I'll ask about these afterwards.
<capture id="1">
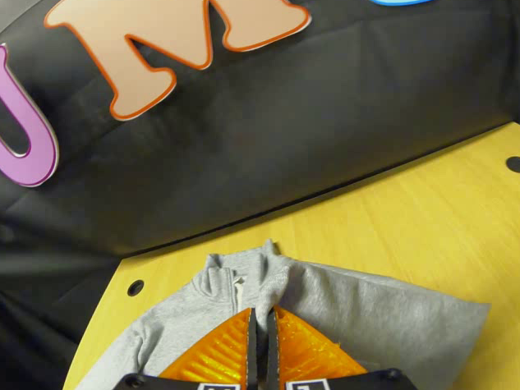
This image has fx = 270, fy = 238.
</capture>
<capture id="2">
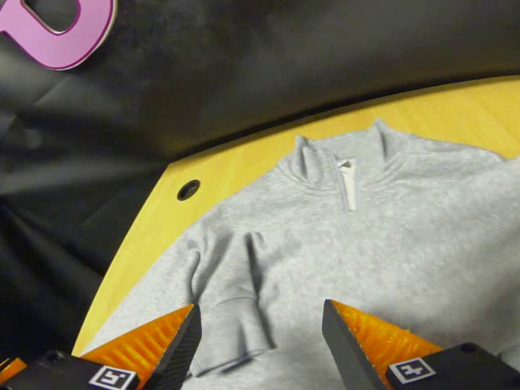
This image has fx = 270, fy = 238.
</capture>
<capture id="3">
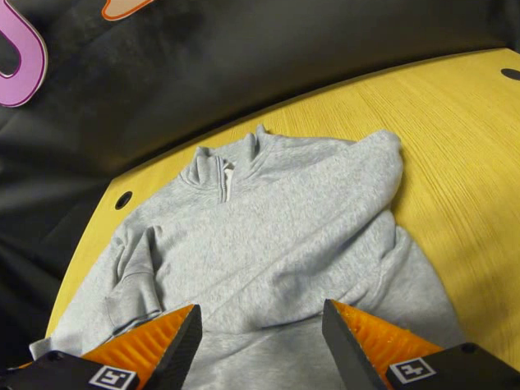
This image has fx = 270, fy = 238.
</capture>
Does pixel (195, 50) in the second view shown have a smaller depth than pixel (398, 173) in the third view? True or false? False
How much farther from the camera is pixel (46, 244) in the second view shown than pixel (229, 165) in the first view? 12.5 centimetres
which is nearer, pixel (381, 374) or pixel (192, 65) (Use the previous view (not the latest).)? Pixel (381, 374)
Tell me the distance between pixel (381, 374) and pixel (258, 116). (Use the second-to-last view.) 48.8 centimetres
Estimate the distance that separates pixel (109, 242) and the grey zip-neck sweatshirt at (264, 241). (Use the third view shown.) 35.0 centimetres
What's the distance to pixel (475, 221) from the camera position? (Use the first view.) 30.9 centimetres
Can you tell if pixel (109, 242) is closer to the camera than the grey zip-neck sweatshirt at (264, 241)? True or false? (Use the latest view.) False
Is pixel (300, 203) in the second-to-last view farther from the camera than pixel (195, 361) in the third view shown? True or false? True
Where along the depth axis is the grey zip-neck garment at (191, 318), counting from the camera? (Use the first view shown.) 40.1 centimetres
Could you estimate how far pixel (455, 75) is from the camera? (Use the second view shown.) 34.1 centimetres
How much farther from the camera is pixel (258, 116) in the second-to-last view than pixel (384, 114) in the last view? 12.3 centimetres
